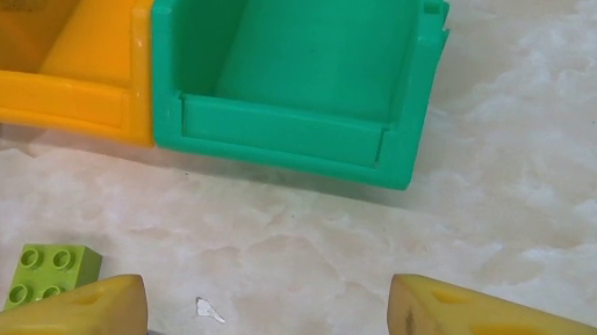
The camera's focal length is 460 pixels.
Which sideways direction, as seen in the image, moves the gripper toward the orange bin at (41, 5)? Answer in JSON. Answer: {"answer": "left"}
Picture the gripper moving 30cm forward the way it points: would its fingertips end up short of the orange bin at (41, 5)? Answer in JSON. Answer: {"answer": false}
